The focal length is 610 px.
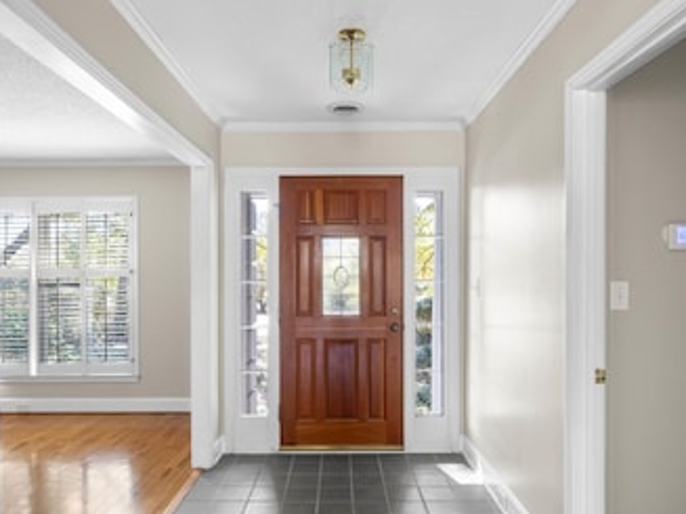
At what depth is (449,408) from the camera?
4.51 metres

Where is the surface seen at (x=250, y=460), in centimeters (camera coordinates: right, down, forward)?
(-66, 145, 430)

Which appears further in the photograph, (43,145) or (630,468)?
(43,145)

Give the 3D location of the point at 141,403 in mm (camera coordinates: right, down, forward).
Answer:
(-1949, 1425, 5845)

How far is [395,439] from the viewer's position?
4.49 metres

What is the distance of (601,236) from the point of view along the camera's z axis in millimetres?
2358

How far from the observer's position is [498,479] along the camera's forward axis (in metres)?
3.49

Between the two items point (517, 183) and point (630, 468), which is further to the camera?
point (517, 183)

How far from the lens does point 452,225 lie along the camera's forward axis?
14.8ft

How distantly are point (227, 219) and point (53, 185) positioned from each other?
2485mm

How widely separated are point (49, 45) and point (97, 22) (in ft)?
1.30

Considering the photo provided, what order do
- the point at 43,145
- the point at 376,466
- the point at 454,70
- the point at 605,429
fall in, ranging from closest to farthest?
the point at 605,429 < the point at 454,70 < the point at 376,466 < the point at 43,145

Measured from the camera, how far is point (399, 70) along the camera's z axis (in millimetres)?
3385

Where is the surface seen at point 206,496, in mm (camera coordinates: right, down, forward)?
(-816, 1432, 3599)

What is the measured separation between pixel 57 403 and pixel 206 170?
313 centimetres

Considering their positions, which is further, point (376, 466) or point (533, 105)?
point (376, 466)

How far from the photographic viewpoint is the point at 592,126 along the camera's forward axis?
7.94ft

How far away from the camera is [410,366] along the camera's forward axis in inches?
177

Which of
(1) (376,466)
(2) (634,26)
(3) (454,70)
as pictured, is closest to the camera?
(2) (634,26)

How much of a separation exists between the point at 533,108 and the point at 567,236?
824 mm

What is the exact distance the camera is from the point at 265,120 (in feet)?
14.6

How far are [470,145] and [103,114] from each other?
8.58 feet

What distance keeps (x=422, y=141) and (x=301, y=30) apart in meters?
1.91
